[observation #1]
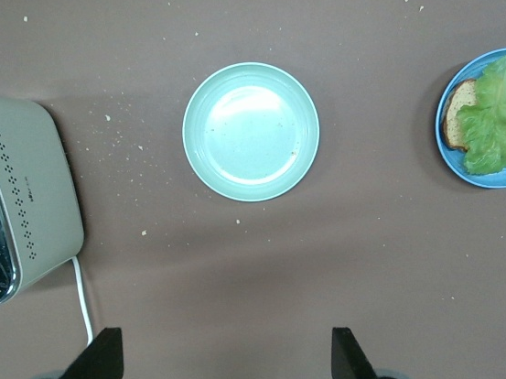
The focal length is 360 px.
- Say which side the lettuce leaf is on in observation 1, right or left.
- right
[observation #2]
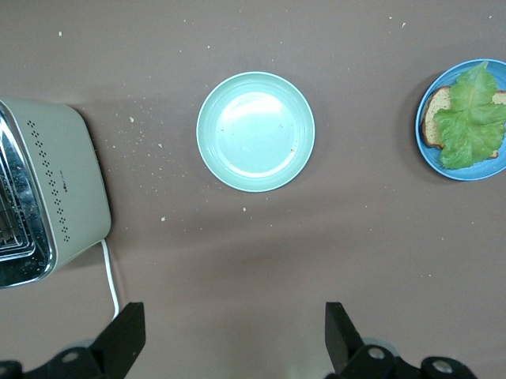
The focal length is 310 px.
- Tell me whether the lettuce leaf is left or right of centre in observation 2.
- right
